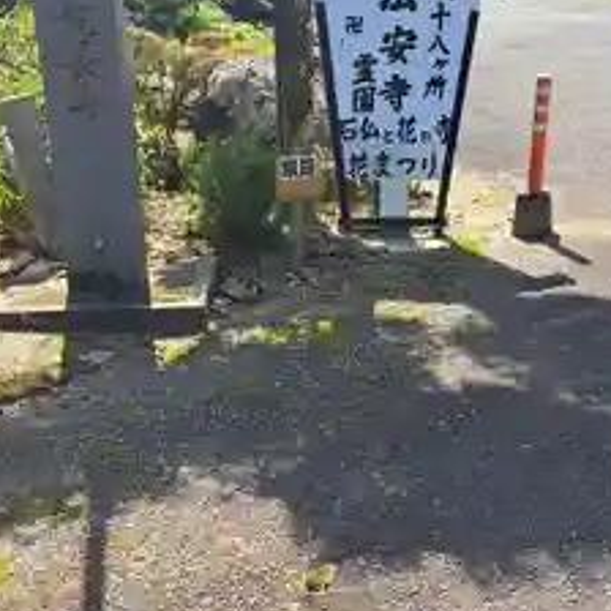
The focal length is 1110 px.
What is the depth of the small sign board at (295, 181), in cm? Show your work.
Edge pixels: (297, 153), (297, 202)
True size ≈ 28.4 cm
Apparent size = 202 - 153 = 49 px
Distance from the camera = focal length * true size / apparent size = 1110 * 28.4 / 49 = 643.3 cm
